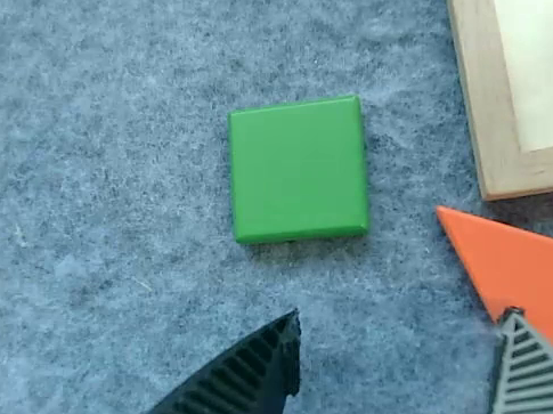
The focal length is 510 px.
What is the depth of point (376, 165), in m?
0.136
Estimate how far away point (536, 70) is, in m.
0.128
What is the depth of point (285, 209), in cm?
12.8
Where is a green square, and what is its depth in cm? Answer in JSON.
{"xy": [298, 170], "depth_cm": 12.9}
